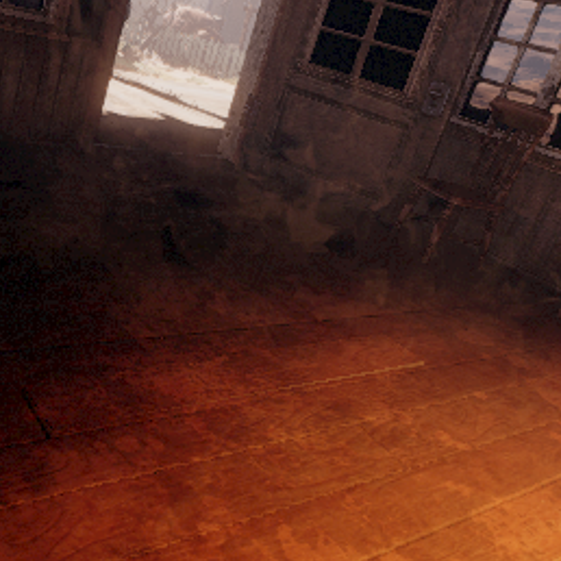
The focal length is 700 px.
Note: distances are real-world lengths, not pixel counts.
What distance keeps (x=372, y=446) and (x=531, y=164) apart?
374 centimetres

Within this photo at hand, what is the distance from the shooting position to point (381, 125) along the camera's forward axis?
227 inches

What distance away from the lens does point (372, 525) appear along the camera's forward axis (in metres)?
2.30

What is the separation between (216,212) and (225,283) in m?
1.26

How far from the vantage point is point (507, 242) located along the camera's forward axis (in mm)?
5930

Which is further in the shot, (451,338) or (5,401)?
(451,338)

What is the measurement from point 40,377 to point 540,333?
327cm

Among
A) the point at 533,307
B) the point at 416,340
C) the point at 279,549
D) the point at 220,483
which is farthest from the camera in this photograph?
the point at 533,307

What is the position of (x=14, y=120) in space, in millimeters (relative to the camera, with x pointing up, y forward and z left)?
(1171, 4757, 1949)

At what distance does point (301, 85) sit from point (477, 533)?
435 cm

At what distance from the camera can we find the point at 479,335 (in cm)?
423

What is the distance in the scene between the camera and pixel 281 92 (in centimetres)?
610

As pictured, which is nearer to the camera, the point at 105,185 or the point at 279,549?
the point at 279,549

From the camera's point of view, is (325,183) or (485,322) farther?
(325,183)

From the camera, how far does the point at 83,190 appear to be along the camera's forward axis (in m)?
4.35

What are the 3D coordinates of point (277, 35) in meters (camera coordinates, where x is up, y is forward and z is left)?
(2.14, 6.02, 0.06)

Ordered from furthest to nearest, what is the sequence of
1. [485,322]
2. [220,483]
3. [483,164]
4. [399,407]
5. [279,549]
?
[483,164]
[485,322]
[399,407]
[220,483]
[279,549]

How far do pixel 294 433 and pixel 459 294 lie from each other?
8.27ft

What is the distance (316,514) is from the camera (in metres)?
2.25

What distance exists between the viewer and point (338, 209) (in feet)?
19.6

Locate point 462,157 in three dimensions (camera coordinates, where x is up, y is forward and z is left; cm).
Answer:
(105, 614, -146)

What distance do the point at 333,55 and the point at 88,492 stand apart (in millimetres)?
5608

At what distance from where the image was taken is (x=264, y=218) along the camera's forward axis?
16.6ft
